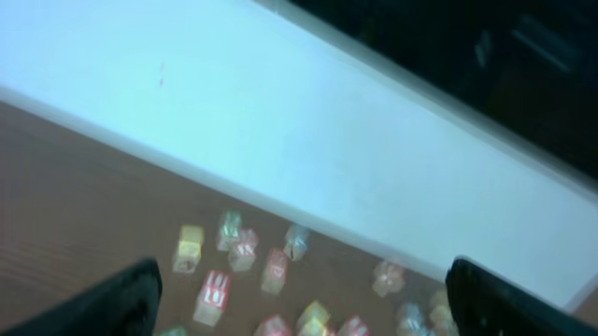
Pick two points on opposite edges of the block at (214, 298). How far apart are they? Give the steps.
Physical size ≈ 3.5 cm
Edges: (199, 293), (226, 302)
Size in pixels = √((226 - 199)² + (302 - 293)²) = 28 px
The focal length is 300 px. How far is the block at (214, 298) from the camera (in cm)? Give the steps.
Distance from the camera = focal length × physical size / size in pixels = 300 × 3.5 / 28 = 37.5 cm
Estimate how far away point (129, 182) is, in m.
0.535
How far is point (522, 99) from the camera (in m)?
0.640
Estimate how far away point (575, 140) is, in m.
0.682
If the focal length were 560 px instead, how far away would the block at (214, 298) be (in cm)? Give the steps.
Distance from the camera = focal length × physical size / size in pixels = 560 × 3.5 / 28 = 70.0 cm
